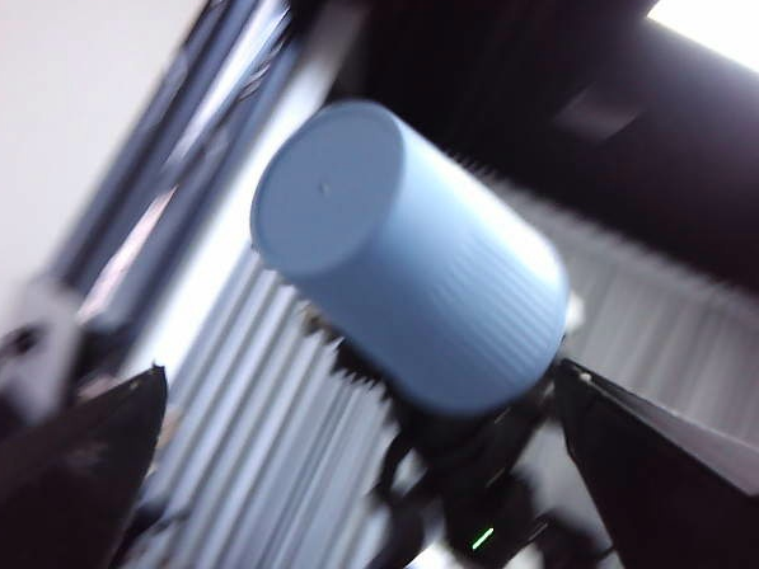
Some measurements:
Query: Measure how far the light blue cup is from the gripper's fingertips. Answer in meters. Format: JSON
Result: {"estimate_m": 0.054}
